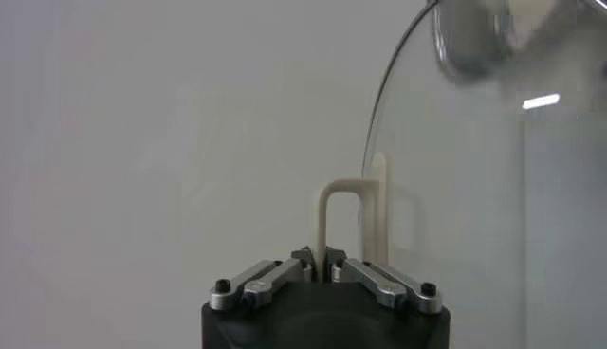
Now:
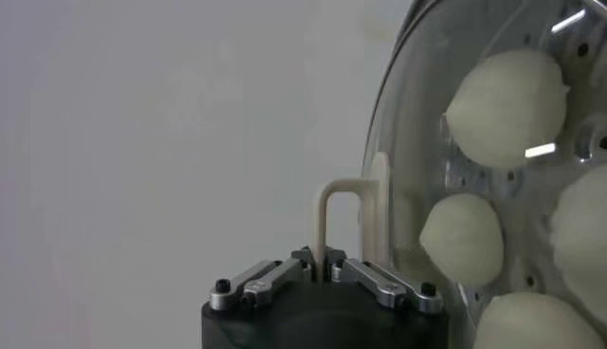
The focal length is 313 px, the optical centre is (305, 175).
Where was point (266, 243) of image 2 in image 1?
[319, 60]
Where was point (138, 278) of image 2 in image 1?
[211, 88]
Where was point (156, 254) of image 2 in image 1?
[224, 69]
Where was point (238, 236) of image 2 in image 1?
[295, 54]
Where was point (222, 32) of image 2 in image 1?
out of view
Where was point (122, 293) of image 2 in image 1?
[199, 100]
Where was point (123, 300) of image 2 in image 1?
[200, 105]
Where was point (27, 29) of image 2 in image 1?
out of view
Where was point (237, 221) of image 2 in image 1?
[294, 41]
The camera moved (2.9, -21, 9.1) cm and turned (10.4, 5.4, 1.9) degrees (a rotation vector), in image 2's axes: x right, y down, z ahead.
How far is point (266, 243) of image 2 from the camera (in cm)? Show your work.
Match in image 1: (319, 60)
Lens distortion: small
Without the rotation = (319, 60) rotated by (-10.4, -5.4, -1.9) degrees = (287, 121)
Parallax in y = 121 − 243 = -122 px
Pixels from centre = 121 − 175 = -54 px
Depth = (focal length × move down − pixels from centre × move ahead) / parallax = (313 × (-21) − (-54) × 9.1) / (-122) = (-6573 − (-491.4)) / (-122) = -6081.6 / (-122) = 49.8 cm
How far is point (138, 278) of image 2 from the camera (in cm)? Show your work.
Match in image 1: (211, 88)
Lens distortion: small
Without the rotation = (211, 88) rotated by (-10.4, -5.4, -1.9) degrees = (179, 149)
Parallax in y = 149 − 278 = -129 px
Pixels from centre = 149 − 175 = -26 px
Depth = (focal length × move down − pixels from centre × move ahead) / parallax = (313 × (-21) − (-26) × 9.1) / (-129) = (-6573 − (-236.6)) / (-129) = -6336.4 / (-129) = 49.1 cm
